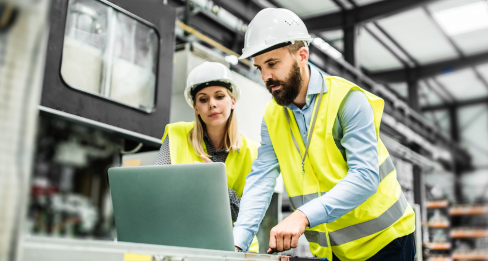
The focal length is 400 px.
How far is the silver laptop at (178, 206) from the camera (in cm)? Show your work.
Edge pixels: (112, 206), (230, 206)
Real span: about 30.5 cm
Apparent span = 230 - 112 = 118 px
Depth = focal length * real span / apparent span = 400 * 30.5 / 118 = 103.4 cm
